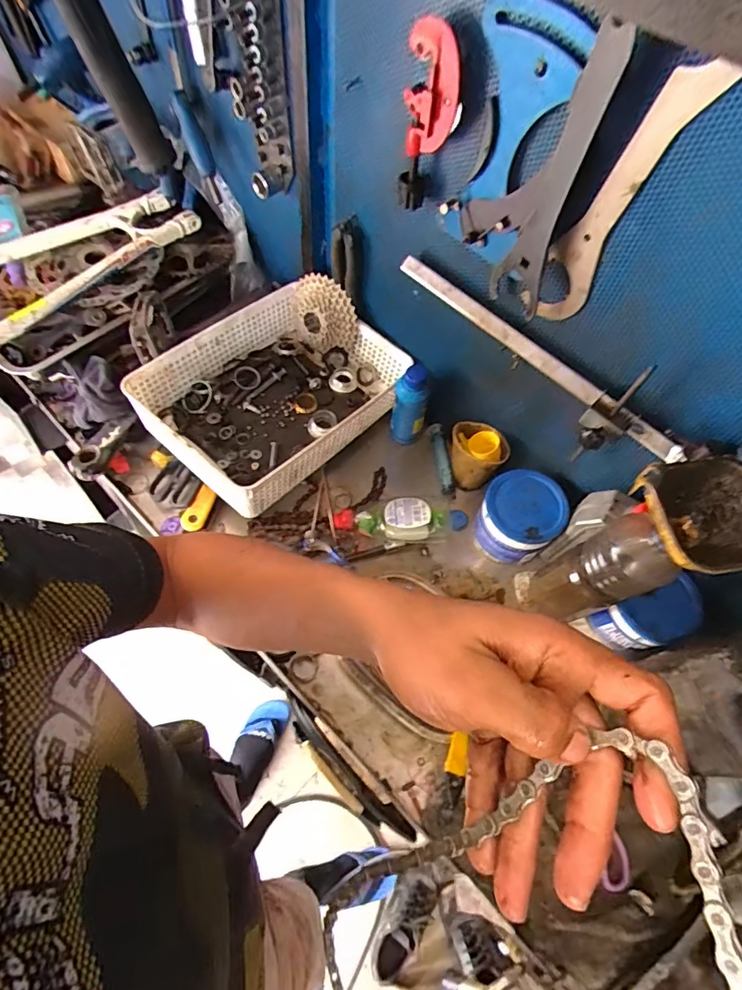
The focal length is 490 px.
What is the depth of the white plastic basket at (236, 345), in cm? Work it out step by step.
Opposite edges: (185, 465), (363, 321)
Real size across the line of sight ≈ 32.9 cm
Apparent size = √((363 − 185)² + (465 − 321)²) = 229 px
Distance = focal length × real size / apparent size = 490 × 32.9 / 229 = 70.4 cm
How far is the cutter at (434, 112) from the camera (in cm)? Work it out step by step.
Opposite edges: (430, 14), (420, 207)
Real size across the line of sight ≈ 18.3 cm
Apparent size = √((430 − 420)² + (207 − 14)²) = 193 px
Distance = focal length × real size / apparent size = 490 × 18.3 / 193 = 46.5 cm
